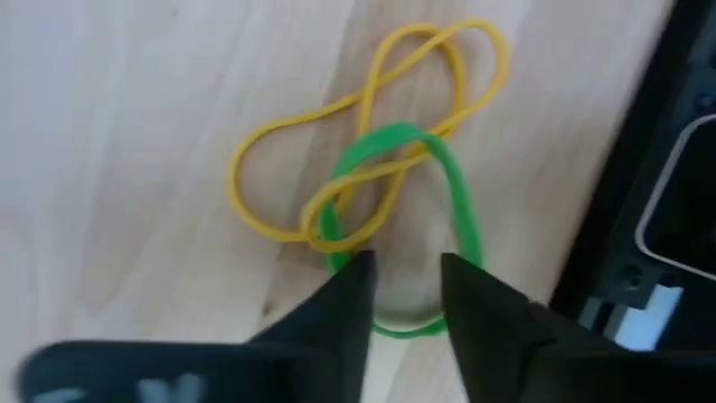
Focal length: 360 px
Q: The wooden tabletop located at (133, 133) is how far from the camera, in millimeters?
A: 75 millimeters
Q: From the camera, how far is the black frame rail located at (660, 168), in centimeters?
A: 9.7 centimeters
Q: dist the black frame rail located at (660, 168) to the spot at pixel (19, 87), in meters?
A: 0.151 meters
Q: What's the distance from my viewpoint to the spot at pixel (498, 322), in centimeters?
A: 6.7 centimeters
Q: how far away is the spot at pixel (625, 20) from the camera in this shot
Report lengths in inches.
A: 3.4 inches
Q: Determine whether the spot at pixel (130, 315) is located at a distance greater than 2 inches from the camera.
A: yes
